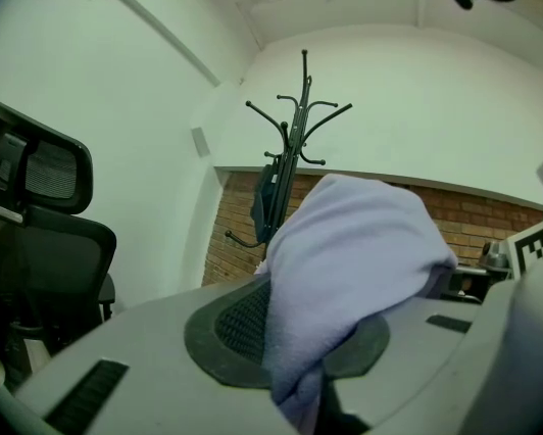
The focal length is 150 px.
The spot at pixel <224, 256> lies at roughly 1080 millimeters from the camera.
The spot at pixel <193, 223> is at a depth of 1051 millimeters.
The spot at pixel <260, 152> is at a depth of 888 millimeters.
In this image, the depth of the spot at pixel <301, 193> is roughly 882 millimeters.
